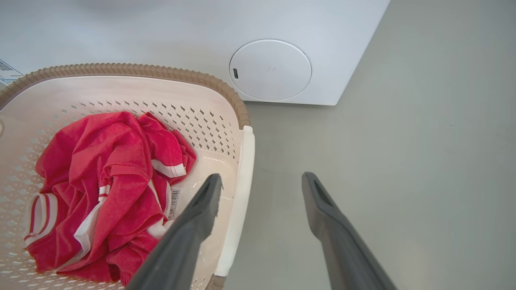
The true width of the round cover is 4.6 inches.
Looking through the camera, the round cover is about 11.2 inches away.
